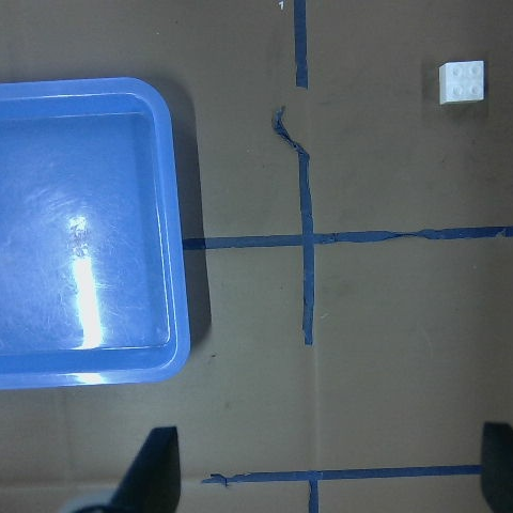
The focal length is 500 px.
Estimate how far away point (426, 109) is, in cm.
43.8
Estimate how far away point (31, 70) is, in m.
0.435
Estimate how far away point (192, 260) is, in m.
0.461
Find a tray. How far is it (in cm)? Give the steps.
Position in the image: (55, 235)
Opposite edges: (54, 82), (69, 386)
Size in the image = sqrt((69 - 54)^2 + (386 - 82)^2) = 304 px
Actual size: about 26.4 cm
Distance from the camera = focal length * actual size / size in the image = 500 * 26.4 / 304 = 43.4 cm
